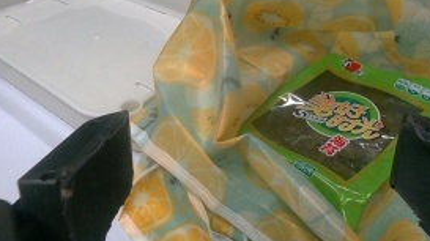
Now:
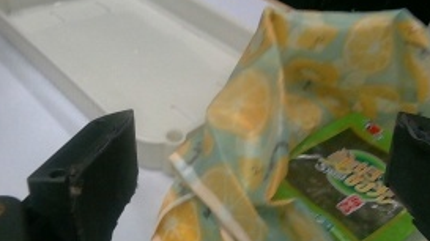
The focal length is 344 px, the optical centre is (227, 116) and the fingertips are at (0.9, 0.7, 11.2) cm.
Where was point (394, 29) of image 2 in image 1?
out of view
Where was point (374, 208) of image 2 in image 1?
[361, 145]
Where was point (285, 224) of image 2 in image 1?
[248, 169]
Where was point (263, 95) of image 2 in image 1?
[209, 37]
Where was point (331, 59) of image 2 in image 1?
out of view
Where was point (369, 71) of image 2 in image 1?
[334, 2]
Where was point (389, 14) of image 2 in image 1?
out of view
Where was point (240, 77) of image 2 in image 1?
[183, 25]
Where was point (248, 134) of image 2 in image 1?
[199, 83]
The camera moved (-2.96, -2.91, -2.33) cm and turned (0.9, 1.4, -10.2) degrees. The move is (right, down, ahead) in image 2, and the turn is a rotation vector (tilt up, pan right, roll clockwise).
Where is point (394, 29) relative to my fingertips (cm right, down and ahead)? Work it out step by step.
Same point in image 1: out of view, so can't triangulate
Estimated depth ~ 26.3 cm
Right of the camera = (x - centre x) * depth / focal length = (394 - 227) * 26.3 / 344 = 12.8 cm
Down from the camera = (y - centre y) * depth / focal length = (29 - 116) * 26.3 / 344 = -6.7 cm
From the fingertips = (right, down, depth) - fingertips = (12.8, -6.7, 26.3) - (0.9, 0.7, 11.2) = (11.9, -7.4, 15.1) cm
Between the fingers? no
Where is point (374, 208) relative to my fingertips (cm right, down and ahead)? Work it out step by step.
Same point in image 1: (361, 145)
Lens distortion: small
With the camera's turn undone = (361, 145) rotated by (-0.9, -1.4, 10.2) degrees = (344, 173)
Shift in y = 173 - 208 = -35 px
Pixels from centre = 173 - 116 = 57 px
Depth = (focal length * move down - pixels from centre * move ahead) / shift = (344 * (-2.91) - 57 * (-2.33)) / (-35) = (-1001.04 - (-132.81)) / (-35) = -868.23 / (-35) = 24.8 cm
Right of the camera = (x - centre x) * depth / focal length = (374 - 227) * 24.8 / 344 = 10.6 cm
Down from the camera = (y - centre y) * depth / focal length = (208 - 116) * 24.8 / 344 = 6.6 cm
From the fingertips = (right, down, depth) - fingertips = (10.6, 6.6, 24.8) - (0.9, 0.7, 11.2) = (9.7, 5.9, 13.6) cm
Between the fingers? no
